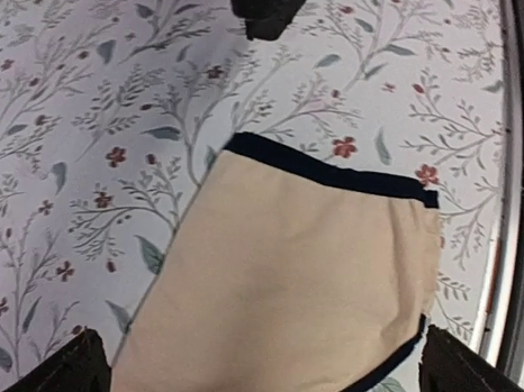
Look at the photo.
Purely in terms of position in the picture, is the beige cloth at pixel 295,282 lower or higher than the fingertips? higher
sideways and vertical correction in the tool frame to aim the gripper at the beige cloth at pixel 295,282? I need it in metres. right by 0.019 / down by 0.076
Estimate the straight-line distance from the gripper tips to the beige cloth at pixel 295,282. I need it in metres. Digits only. 0.134
